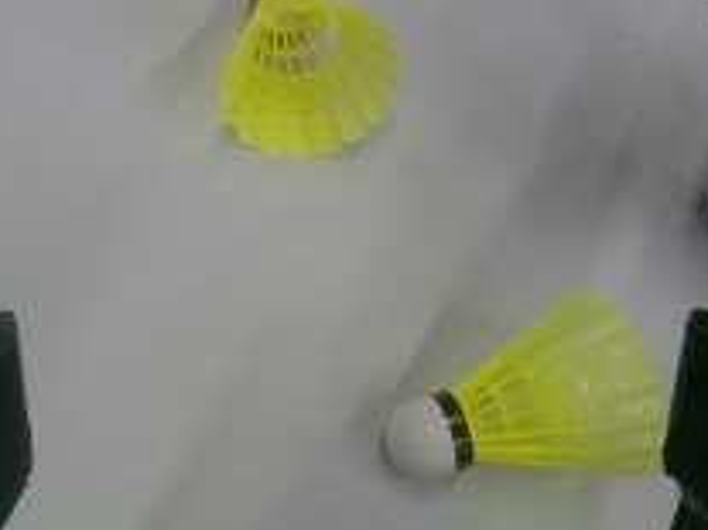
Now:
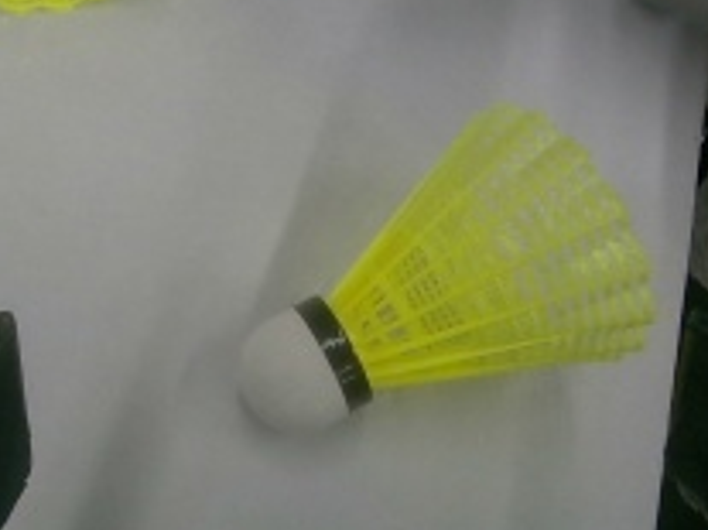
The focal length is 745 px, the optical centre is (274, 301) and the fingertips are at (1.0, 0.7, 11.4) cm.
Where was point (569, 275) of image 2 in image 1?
[618, 414]
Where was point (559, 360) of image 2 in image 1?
[601, 468]
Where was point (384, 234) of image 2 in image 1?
[499, 359]
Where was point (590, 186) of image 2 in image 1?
[641, 360]
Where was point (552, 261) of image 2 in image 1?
[608, 403]
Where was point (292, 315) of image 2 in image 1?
[429, 399]
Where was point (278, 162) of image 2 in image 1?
[427, 291]
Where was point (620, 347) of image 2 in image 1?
[643, 467]
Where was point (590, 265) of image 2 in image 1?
[632, 410]
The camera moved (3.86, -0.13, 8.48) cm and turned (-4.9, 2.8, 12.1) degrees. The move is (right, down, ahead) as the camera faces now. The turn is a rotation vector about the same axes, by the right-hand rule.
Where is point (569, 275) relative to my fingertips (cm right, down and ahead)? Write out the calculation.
Match in image 1: (618, 414)
Lens distortion: small, but the parallax is too slight for a reliable depth
Depth ≈ 14.7 cm
Right of the camera = (x − centre x) × depth / focal length = (569 − 274) × 14.7 / 745 = 5.8 cm
Down from the camera = (y − centre y) × depth / focal length = (275 − 301) × 14.7 / 745 = -0.5 cm
From the fingertips = (right, down, depth) − fingertips = (5.8, -0.5, 14.7) − (1.0, 0.7, 11.4) = (4.8, -1.2, 3.3) cm
Between the fingers? no
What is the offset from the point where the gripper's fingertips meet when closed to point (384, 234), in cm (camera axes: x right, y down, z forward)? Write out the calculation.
Match in image 1: (499, 359)
Lens distortion: small
Corrected for the turn = (499, 359) rotated by (4.9, -2.8, -12.1) degrees = (460, 251)
Shift in x = 460 − 384 = 76 px
Pixels from centre = 460 − 274 = 186 px
Depth = (focal length × move right − pixels from centre × move ahead) / shift = (745 × 3.86 − 186 × 8.48) / 76 = (2875.7 − 1577.28) / 76 = 1298.42 / 76 = 17.1 cm
Right of the camera = (x − centre x) × depth / focal length = (384 − 274) × 17.1 / 745 = 2.5 cm
Down from the camera = (y − centre y) × depth / focal length = (234 − 301) × 17.1 / 745 = -1.5 cm
From the fingertips = (right, down, depth) − fingertips = (2.5, -1.5, 17.1) − (1.0, 0.7, 11.4) = (1.5, -2.2, 5.7) cm
Between the fingers? no
